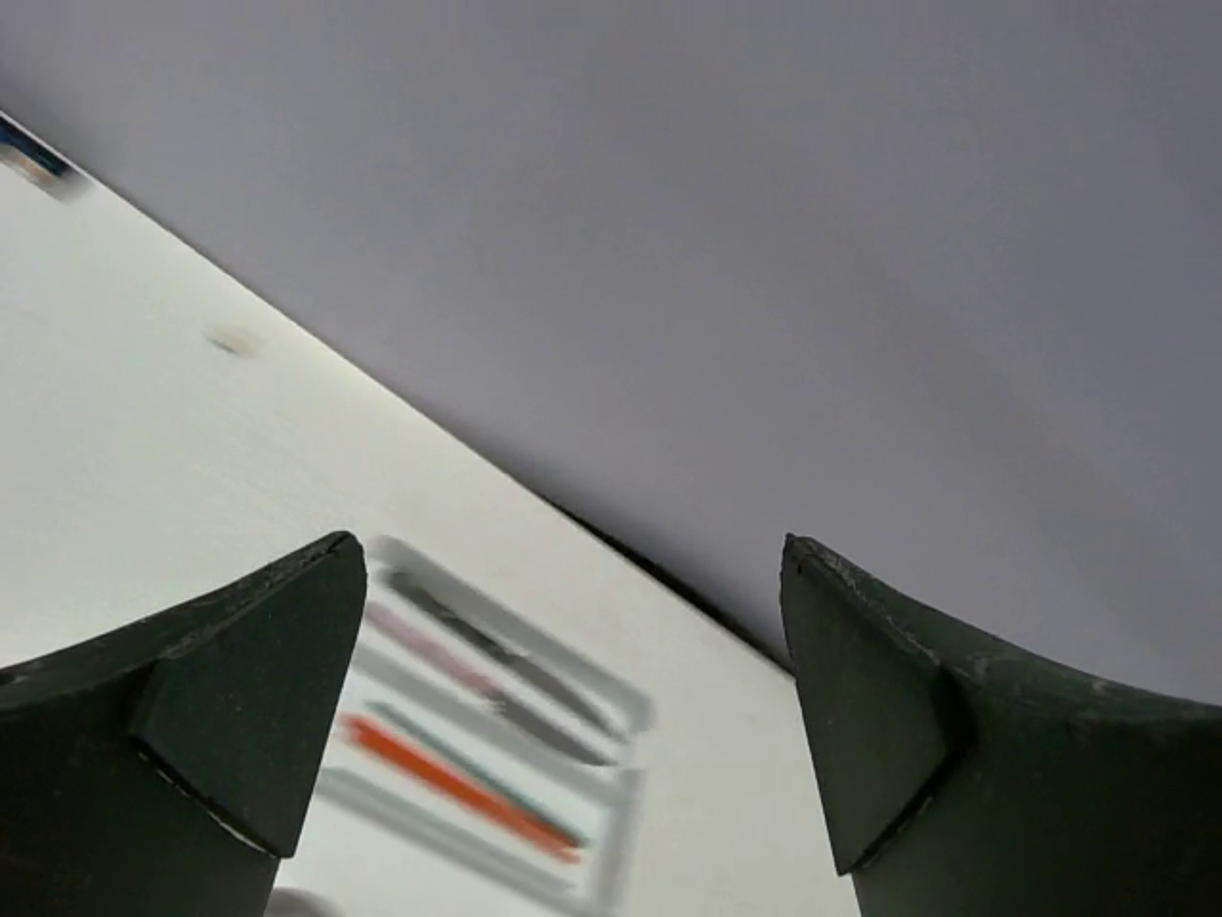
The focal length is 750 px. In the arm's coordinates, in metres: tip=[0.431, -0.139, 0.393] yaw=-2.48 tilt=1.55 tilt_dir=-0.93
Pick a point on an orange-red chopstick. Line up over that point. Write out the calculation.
Orange-red chopstick: pixel (367, 734)
Going straight down, the gripper lands at: (148, 845)
Offset right in the picture ≈ 0.105 m
Offset up in the picture ≈ 0.079 m
Picture right, in the arm's axes = (cos(yaw), sin(yaw)) = (cos(-2.48), sin(-2.48)) = (-0.789, -0.614)
Picture up, in the arm's axes = (-sin(yaw), cos(yaw)) = (0.614, -0.789)
Move = offset right · picture right + offset up · picture up = 0.105 · (-0.789, -0.614) + 0.079 · (0.614, -0.789) = (-0.034, -0.127) m
Target = tip + move = (0.431, -0.139) + (-0.034, -0.127) = (0.397, -0.266) m
Length of the move = √((-0.034)² + (-0.127)²) = 0.131 m
Lined up before the move (within 0.02 m)? 0.131 ≥ 0.02, so no
